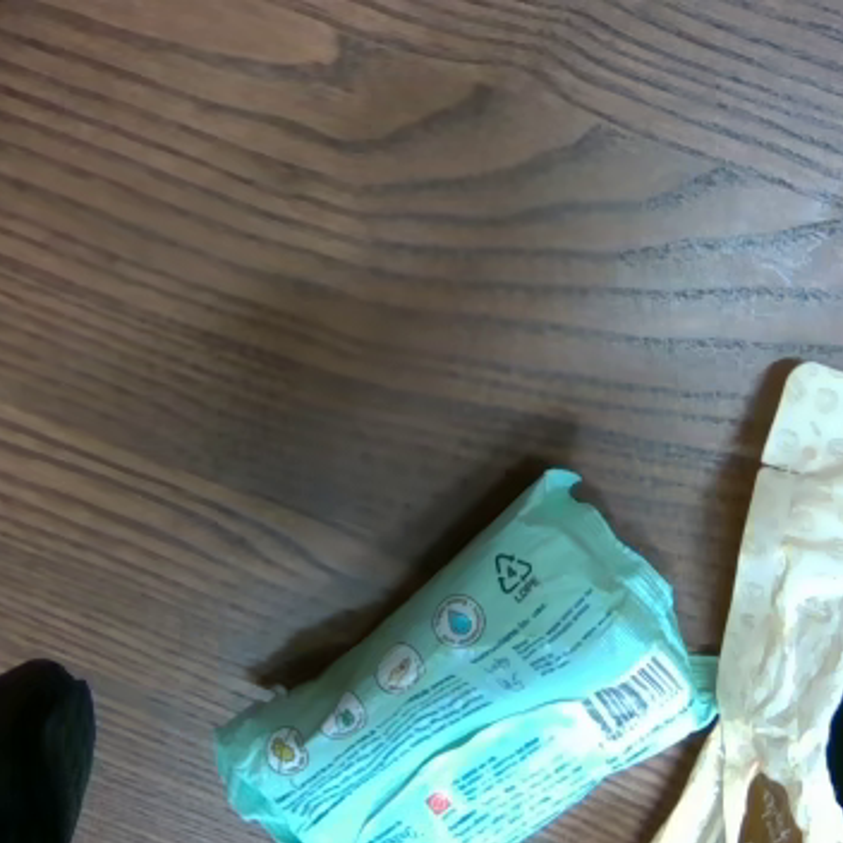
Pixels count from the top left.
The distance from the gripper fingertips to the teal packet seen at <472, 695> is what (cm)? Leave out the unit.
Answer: 10.6
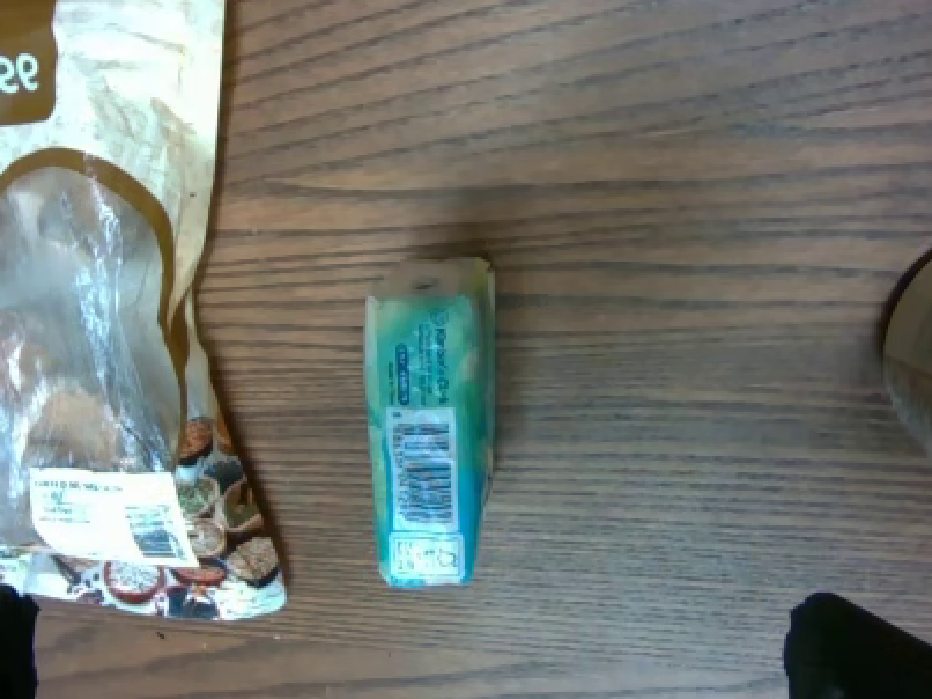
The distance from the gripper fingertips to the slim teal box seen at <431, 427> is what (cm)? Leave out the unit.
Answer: 8.2
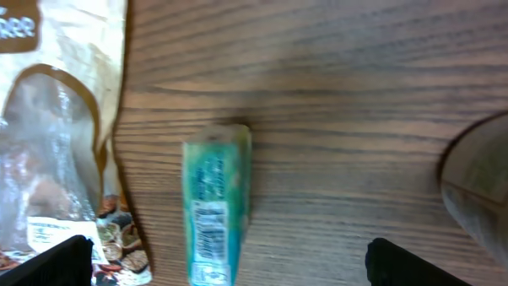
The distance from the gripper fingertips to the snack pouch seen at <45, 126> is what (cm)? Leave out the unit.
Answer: 14.4
